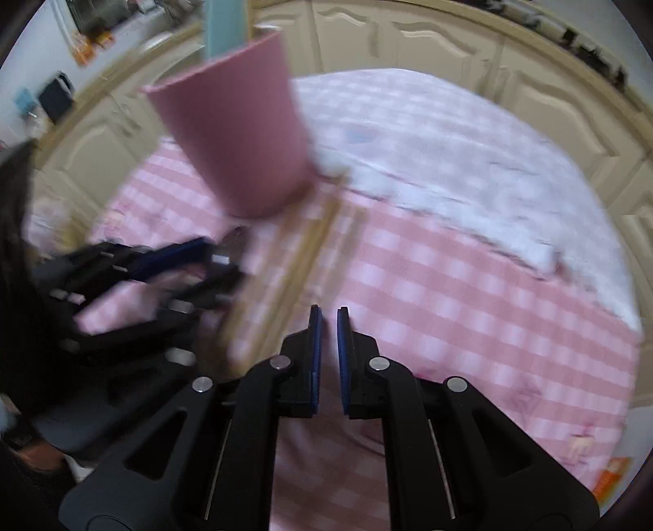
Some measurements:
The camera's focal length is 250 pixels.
**Need depth of the cup at (237, 143) from the camera. I need it in meters. Just the number.**
0.115

**Need depth of the point at (471, 212) from the camera. I need it in meters. Just the number.**
0.147

**Need depth of the point at (303, 201) from the camera. I need it in meters. Just the number.**
0.171

**Need depth of the point at (323, 439) from the camera. I need it in meters. Just the number.**
0.104

